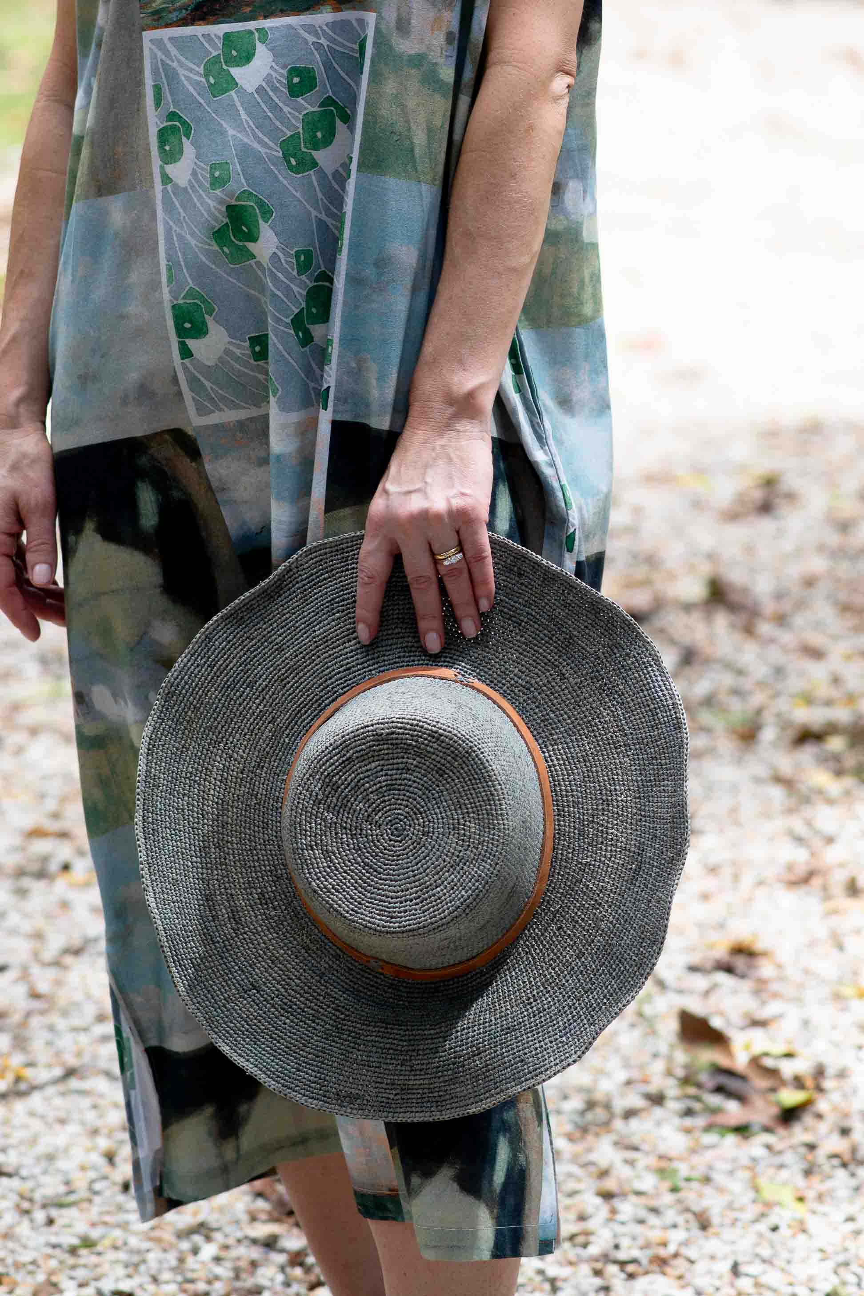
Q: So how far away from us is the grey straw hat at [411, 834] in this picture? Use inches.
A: Around 56.0 in.
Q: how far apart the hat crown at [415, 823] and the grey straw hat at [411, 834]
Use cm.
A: It comes to 0.8 cm.
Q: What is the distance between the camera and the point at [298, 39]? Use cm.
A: It's roughly 144.2 cm from the lens.
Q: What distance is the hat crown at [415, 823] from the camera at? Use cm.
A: Roughly 142.3 cm.
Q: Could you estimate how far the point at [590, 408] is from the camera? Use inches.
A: It's about 62.6 in away.
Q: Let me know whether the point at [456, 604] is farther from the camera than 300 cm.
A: no
